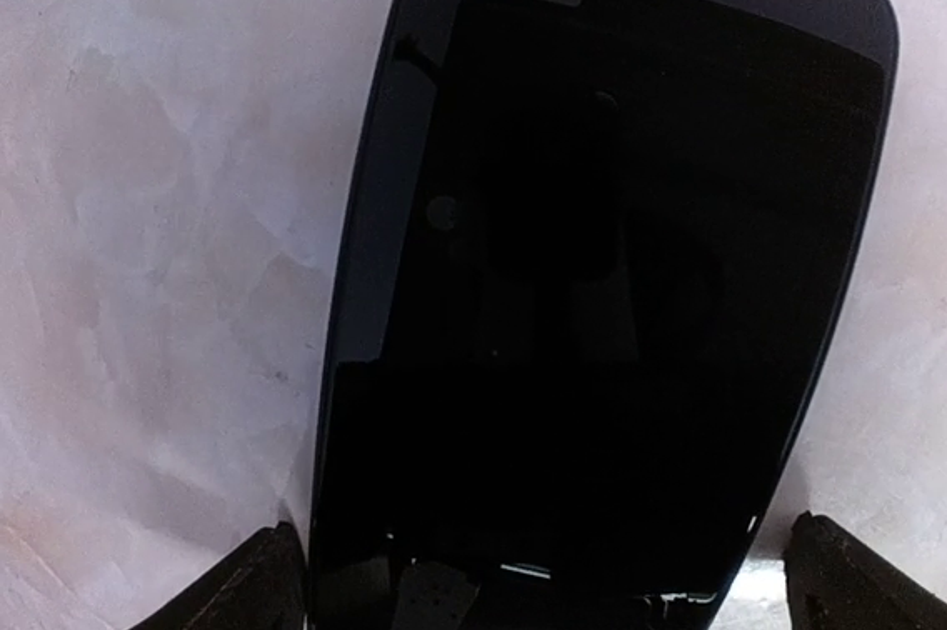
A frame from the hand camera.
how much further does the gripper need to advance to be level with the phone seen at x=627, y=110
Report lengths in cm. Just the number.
2.1
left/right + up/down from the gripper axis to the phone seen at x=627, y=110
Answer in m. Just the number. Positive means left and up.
-0.012, 0.072
